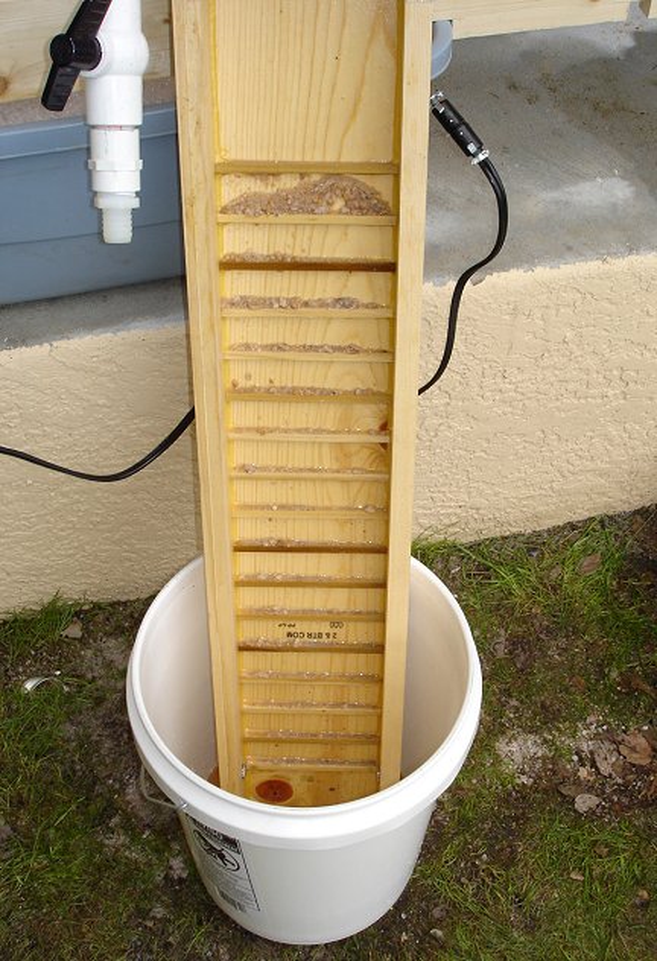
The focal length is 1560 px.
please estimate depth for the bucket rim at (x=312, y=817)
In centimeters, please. 134.4
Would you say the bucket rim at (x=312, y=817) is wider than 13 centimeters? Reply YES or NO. YES
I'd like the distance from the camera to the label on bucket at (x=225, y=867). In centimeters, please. 146.8
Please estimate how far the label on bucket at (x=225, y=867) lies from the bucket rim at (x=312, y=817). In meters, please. 0.167
